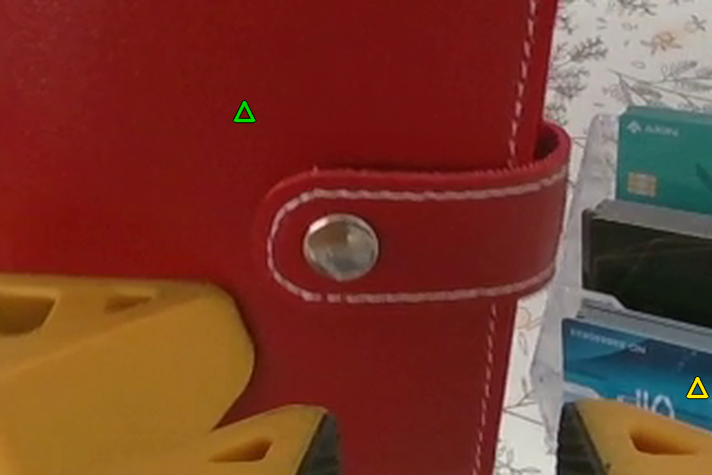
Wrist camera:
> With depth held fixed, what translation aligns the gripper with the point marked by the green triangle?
1.0 inches left and 1.0 inches up should do it.
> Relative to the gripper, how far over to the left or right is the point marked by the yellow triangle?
Probably 3.3 inches right.
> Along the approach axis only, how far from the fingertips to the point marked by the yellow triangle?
6.1 inches more.
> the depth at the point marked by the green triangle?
Its depth is about 4.3 inches.
